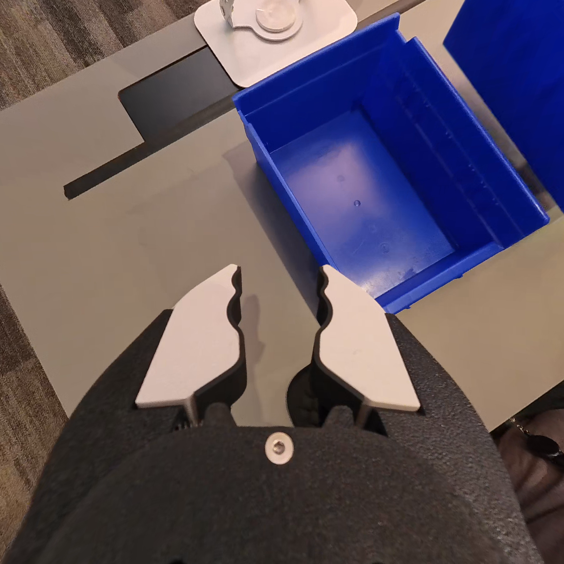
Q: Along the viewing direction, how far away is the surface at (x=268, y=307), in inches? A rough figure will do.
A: Its depth is about 13 in.
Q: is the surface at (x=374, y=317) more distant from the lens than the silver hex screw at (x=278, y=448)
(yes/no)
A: yes
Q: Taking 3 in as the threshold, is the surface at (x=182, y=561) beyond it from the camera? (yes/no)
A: no
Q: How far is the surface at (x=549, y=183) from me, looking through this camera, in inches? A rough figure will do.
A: Depth: 11 in.
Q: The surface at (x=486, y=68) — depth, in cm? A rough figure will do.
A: 27 cm or so.
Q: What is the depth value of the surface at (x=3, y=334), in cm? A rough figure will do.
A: It's 104 cm away.
